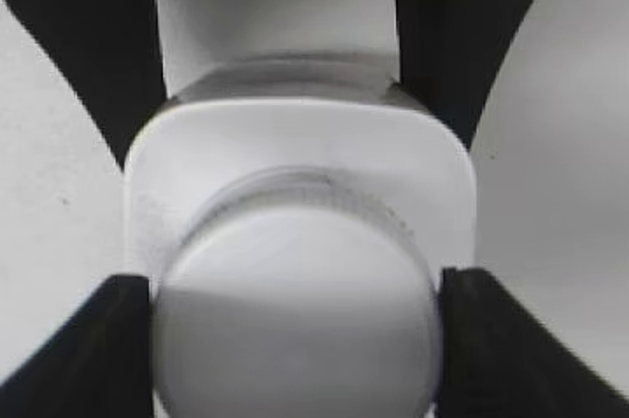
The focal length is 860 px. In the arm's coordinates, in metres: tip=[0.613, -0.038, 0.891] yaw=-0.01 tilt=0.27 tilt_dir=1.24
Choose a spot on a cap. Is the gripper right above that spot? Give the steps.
Cap: pixel (293, 294)
Spot straight below the gripper: (297, 336)
Offset right in the image: about -0.002 m
Offset up in the image: about 0.013 m
Image right, in the arm's axes = (cos(yaw), sin(yaw)) = (cos(-0.01), sin(-0.01)) = (1.000, -0.010)
Image up, in the arm's axes = (-sin(yaw), cos(yaw)) = (0.010, 1.000)
Move = offset right * image right + offset up * image up = -0.002 * (1.000, -0.010) + 0.013 * (0.010, 1.000) = (-0.002, 0.013) m
New position = tip + move = (0.613, -0.038) + (-0.002, 0.013) = (0.611, -0.025) m
Distance to move = sqrt((-0.002)^2 + 0.013^2) = 0.013 m
Lined up (within 0.02 m)? 0.013 < 0.02, so yes
